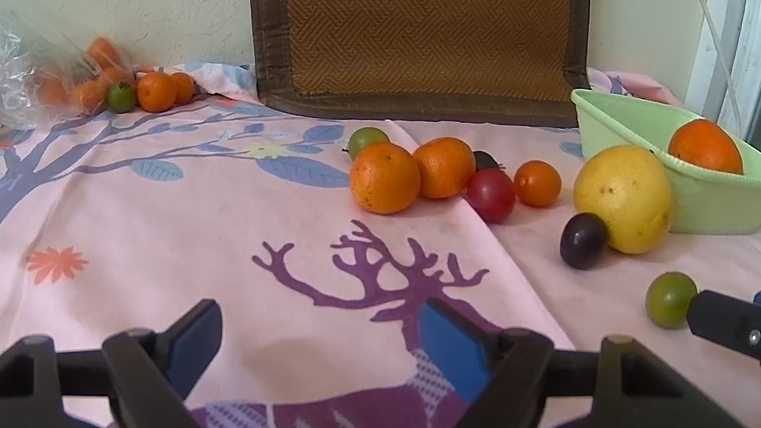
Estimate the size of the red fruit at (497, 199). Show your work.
Actual size: about 3.0 cm
Endpoints: (474, 174), (510, 214)
Apparent size = sqrt((510 - 474)^2 + (214 - 174)^2) = 54 px
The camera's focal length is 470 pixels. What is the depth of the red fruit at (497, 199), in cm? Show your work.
Depth = focal length * actual size / apparent size = 470 * 3.0 / 54 = 26.1 cm
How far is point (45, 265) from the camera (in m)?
0.192
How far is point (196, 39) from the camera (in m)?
0.457
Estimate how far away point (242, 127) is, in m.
0.366
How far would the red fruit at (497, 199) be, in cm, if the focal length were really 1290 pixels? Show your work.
Depth = focal length * actual size / apparent size = 1290 * 3.0 / 54 = 71.7 cm
